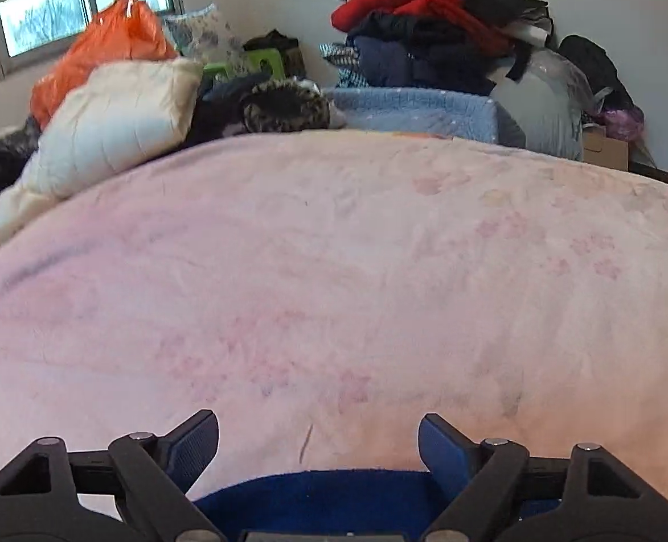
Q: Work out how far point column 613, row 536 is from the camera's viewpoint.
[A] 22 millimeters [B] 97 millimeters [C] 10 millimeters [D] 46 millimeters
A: [D]
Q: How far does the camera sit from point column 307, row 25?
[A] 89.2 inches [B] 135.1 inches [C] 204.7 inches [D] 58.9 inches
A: [A]
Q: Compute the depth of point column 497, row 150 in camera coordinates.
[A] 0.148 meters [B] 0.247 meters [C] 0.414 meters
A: [C]
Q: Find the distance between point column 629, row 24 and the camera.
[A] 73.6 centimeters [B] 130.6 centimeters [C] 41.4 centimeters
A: [B]
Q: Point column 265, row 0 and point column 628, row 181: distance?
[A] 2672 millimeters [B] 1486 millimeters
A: [A]
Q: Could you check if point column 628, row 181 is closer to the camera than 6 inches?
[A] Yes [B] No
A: [B]
